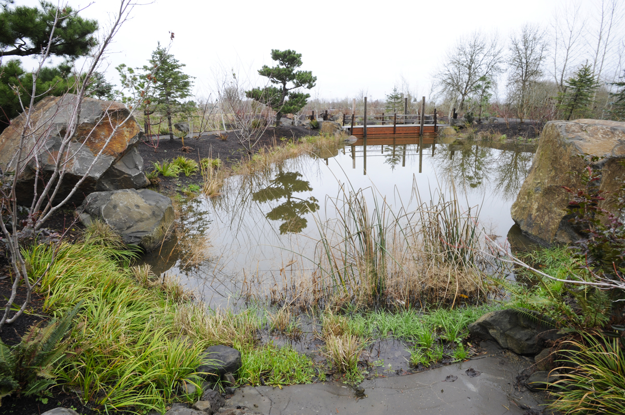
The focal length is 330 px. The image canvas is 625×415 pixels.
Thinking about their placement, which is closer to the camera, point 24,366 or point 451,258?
point 24,366

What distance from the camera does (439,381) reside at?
204cm

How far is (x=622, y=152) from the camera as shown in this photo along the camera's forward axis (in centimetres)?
371

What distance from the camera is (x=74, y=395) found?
1.63 metres

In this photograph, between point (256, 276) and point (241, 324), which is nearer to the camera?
point (241, 324)

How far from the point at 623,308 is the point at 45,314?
11.0ft

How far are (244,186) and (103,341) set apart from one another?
5.43 metres

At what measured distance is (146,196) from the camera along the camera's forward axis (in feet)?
14.9

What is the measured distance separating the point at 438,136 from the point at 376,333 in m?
15.8

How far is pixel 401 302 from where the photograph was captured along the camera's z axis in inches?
115

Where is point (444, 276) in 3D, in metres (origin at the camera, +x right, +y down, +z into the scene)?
(1.24, 0.66, 3.07)

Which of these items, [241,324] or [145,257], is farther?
[145,257]

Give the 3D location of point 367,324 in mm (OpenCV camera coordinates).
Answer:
(455, 959, 2668)

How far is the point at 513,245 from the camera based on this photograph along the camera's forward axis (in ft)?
13.8

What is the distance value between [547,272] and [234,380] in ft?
9.40

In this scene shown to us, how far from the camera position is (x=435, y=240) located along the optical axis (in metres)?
3.24

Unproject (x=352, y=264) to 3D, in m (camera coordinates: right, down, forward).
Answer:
(0.37, 0.53, 3.02)

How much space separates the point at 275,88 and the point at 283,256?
10.8 m

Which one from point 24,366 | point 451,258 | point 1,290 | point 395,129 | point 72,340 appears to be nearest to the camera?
point 24,366

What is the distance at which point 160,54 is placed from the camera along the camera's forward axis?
8.18 m

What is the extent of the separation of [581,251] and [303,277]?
207cm

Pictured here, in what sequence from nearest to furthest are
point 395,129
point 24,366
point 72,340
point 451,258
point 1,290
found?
1. point 24,366
2. point 72,340
3. point 1,290
4. point 451,258
5. point 395,129

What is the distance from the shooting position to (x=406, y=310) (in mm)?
2963
